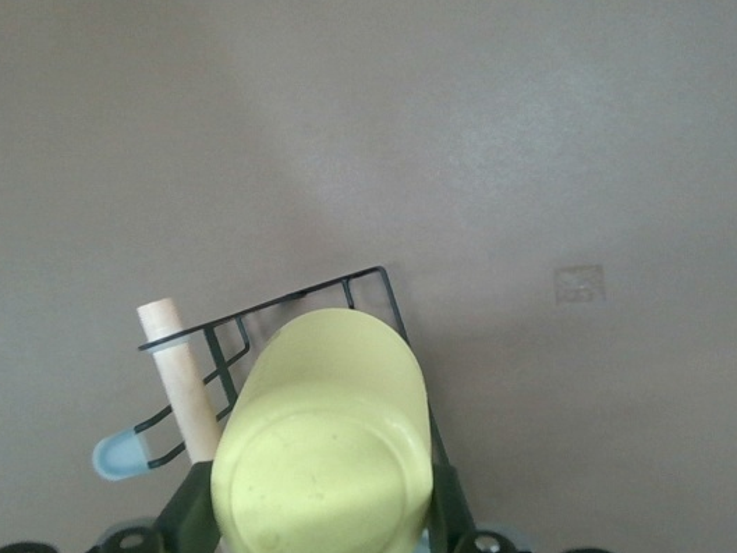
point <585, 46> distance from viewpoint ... 33 cm
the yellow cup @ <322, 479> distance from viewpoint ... 13 cm
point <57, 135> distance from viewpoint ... 39 cm
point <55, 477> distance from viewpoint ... 40 cm
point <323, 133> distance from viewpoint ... 36 cm
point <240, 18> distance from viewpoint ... 36 cm
